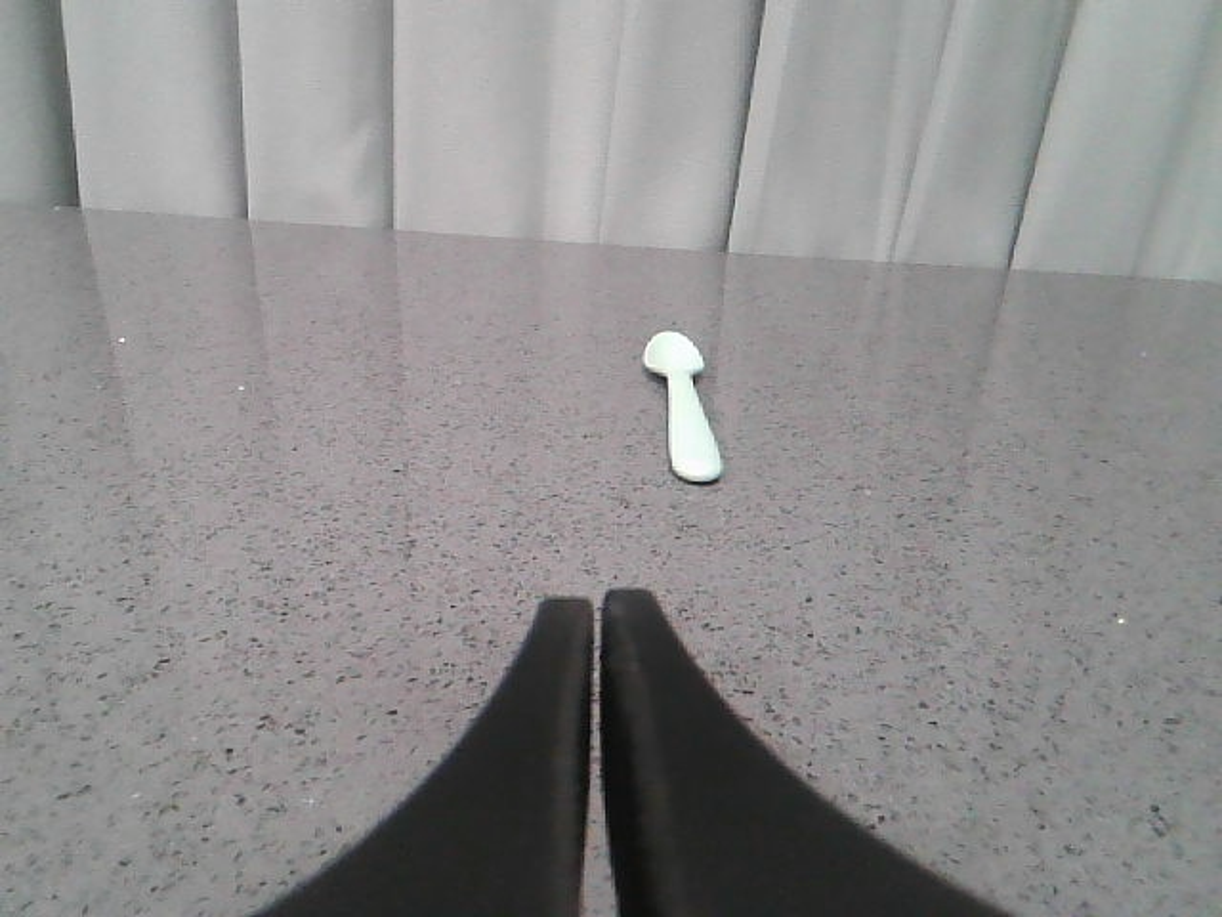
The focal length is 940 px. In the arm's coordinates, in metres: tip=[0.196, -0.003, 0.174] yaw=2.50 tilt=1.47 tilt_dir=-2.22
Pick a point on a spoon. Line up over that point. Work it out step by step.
Spoon: at (673, 354)
Going straight down, the gripper lands: below the picture
Gap right in the picture ~ 0.064 m
Gap up in the picture ~ 0.375 m
Picture right, in the arm's axes = (cos(yaw), sin(yaw)) = (cos(2.50), sin(2.50)) = (-0.801, 0.598)
Picture up, in the arm's axes = (-sin(yaw), cos(yaw)) = (-0.598, -0.801)
Move = gap right * picture right + gap up * picture up = 0.064 * (-0.801, 0.598) + 0.375 * (-0.598, -0.801) = (-0.276, -0.262) m
New position = tip + move = (0.196, -0.003) + (-0.276, -0.262) = (-0.080, -0.265) m
Length of the move = sqrt((-0.276)**2 + (-0.262)**2) = 0.381 m
Lined up before the move (within 0.02 m)? 0.381 >= 0.02, so no
